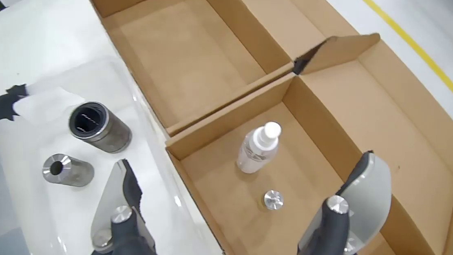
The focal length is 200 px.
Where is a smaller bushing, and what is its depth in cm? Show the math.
Pixel: (66, 170)
Edges: (65, 185), (70, 156)
Size in pixels = √((70 - 65)² + (185 - 156)²) = 29 px
True size ≈ 3.7 cm
Distance from the camera = focal length · true size / size in pixels = 200 · 3.7 / 29 = 25.5 cm
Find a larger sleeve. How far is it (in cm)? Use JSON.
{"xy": [98, 127], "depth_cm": 23.5}
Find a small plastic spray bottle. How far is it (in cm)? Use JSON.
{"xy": [258, 147], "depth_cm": 19.7}
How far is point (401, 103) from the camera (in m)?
0.364
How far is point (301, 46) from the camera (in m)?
0.325
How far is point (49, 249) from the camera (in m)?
0.244
